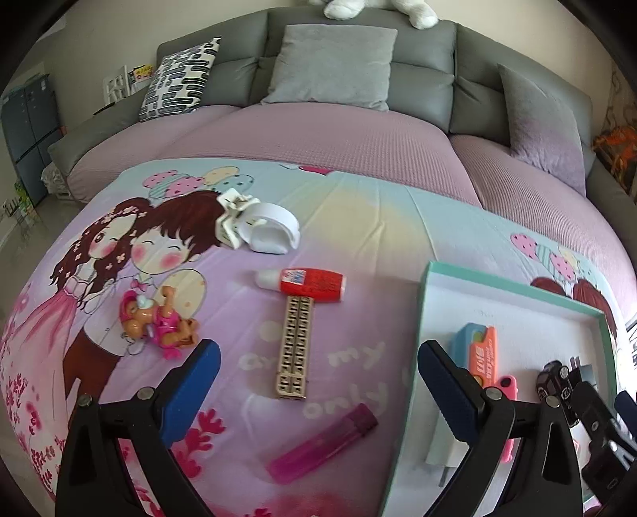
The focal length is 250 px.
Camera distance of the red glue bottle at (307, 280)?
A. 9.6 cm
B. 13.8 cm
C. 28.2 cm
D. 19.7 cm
D.
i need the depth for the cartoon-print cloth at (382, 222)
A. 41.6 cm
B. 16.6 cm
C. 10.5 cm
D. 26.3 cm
D.
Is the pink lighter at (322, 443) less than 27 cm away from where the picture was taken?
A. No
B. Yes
B.
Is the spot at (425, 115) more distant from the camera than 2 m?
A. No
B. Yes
A.
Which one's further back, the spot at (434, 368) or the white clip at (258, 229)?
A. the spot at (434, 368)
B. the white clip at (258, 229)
B.
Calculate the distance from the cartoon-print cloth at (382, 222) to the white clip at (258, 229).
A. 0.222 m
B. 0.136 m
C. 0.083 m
B.
